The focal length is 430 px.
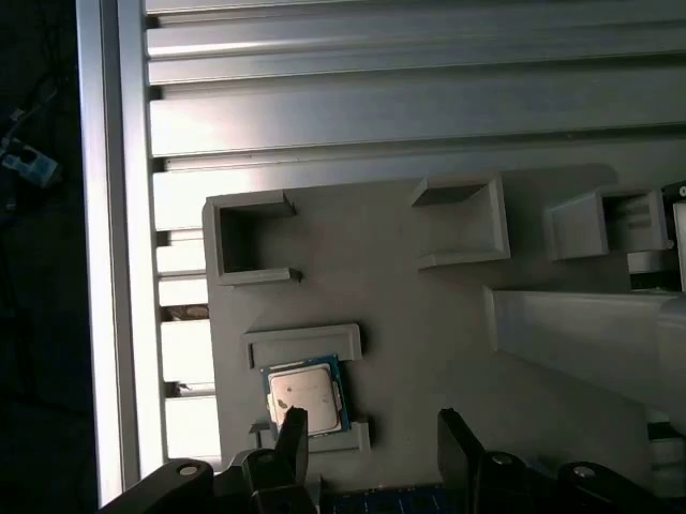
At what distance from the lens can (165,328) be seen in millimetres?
224

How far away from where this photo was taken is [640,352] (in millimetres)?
100

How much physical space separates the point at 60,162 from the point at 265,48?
108.0 centimetres

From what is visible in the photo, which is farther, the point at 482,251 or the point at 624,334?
the point at 482,251

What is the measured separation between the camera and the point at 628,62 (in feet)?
0.76

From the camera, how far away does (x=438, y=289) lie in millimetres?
217

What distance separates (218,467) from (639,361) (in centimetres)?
19.8

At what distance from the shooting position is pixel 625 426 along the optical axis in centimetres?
21.5

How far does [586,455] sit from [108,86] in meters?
0.32

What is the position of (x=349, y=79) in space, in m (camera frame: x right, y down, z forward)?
(0.004, -0.100, 0.230)

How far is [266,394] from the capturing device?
206 millimetres

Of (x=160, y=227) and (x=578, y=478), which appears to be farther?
(x=160, y=227)

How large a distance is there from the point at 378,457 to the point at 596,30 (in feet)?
0.85

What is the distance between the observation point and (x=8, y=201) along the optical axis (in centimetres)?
101.8

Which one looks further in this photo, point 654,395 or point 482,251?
point 482,251

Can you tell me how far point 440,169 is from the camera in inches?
8.97

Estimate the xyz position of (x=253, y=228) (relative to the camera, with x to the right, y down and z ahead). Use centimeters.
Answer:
(-4.6, -1.8, 21.8)

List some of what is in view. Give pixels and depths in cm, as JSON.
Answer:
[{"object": "raised lip", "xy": [302, 341], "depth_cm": 20.7}, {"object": "ribbed tabletop", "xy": [376, 106], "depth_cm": 22.9}]
